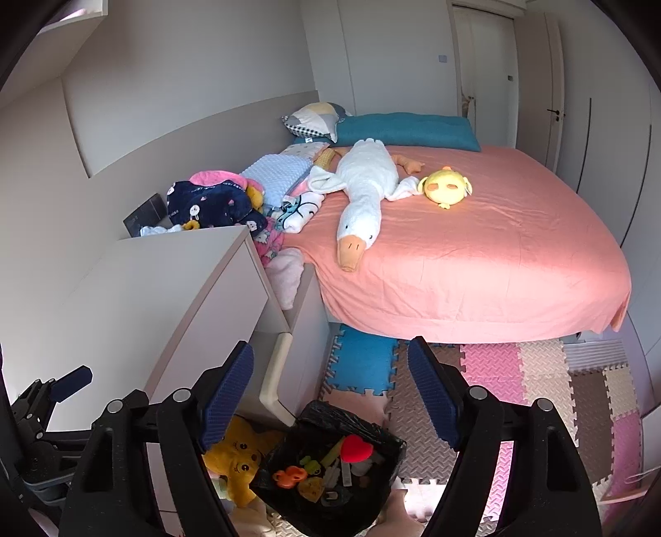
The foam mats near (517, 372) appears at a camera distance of 80 cm.
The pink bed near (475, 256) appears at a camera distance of 72 cm.
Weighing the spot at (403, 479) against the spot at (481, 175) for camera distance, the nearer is the spot at (403, 479).
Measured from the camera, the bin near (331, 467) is 68 cm away.
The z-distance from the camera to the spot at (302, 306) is 75 cm.
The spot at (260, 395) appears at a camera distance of 53 cm.
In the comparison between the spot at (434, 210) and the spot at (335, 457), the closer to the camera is the spot at (335, 457).
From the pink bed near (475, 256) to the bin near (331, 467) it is 84 cm.
